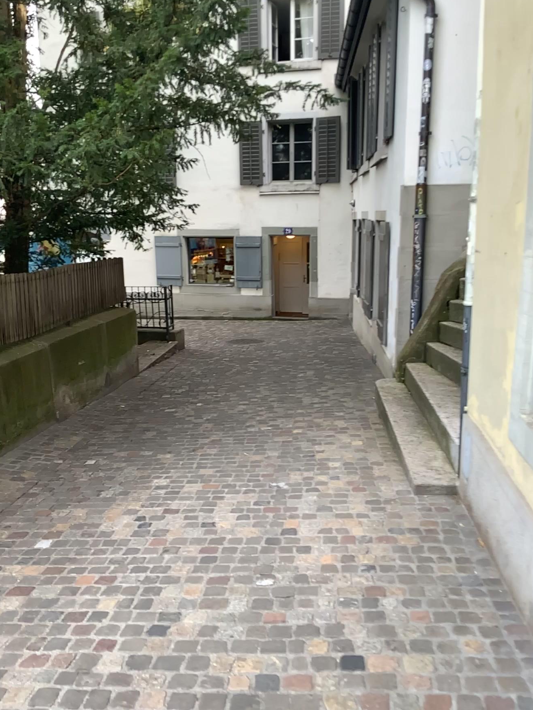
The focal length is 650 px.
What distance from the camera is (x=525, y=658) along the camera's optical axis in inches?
93.2

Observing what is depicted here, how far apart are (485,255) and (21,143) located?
286cm

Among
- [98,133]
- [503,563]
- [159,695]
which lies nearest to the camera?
[159,695]

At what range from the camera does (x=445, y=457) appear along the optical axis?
448 cm

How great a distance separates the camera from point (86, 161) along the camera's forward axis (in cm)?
442

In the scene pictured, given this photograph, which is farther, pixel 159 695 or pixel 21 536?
pixel 21 536

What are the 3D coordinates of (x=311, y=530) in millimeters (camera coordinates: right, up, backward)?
(246, -959, -3559)

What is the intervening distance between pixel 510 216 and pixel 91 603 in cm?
255

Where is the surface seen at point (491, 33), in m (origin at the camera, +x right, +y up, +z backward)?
(1.11, 1.58, -3.19)

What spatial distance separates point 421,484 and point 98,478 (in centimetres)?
219

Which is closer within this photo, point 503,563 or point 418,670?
point 418,670

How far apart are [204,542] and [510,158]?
2425 mm

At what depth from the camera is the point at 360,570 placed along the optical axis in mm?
3085

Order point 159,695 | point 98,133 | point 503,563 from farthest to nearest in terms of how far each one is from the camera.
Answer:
1. point 98,133
2. point 503,563
3. point 159,695

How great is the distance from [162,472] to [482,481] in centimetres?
228

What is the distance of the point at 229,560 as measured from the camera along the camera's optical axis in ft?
10.7

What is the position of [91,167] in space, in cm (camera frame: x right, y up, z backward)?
(-122, 131, -452)

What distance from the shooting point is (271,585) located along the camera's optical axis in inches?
118

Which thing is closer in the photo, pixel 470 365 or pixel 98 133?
pixel 470 365

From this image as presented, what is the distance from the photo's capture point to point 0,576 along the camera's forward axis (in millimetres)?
3214

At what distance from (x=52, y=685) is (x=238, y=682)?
0.67m

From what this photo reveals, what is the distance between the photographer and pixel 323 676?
2329 millimetres

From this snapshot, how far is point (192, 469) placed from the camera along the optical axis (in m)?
4.67
